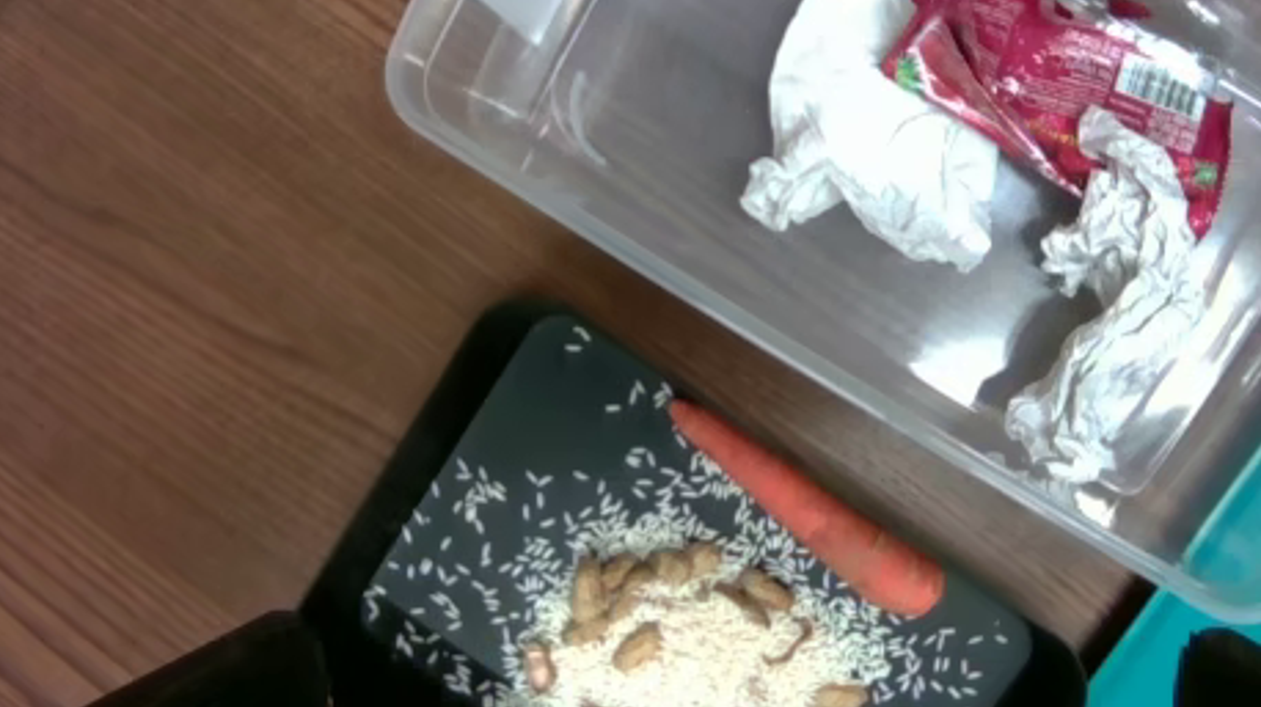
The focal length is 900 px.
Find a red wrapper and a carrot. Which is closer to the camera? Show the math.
Red wrapper: pixel (1014, 59), depth ≈ 30.9 cm
Carrot: pixel (879, 565), depth ≈ 34.4 cm
Depths: 30.9 < 34.4
Closer to the camera: red wrapper
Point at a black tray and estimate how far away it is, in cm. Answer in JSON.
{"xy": [543, 389], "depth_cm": 37.3}
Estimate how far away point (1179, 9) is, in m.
0.339
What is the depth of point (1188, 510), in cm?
36.1
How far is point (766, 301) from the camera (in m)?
0.364
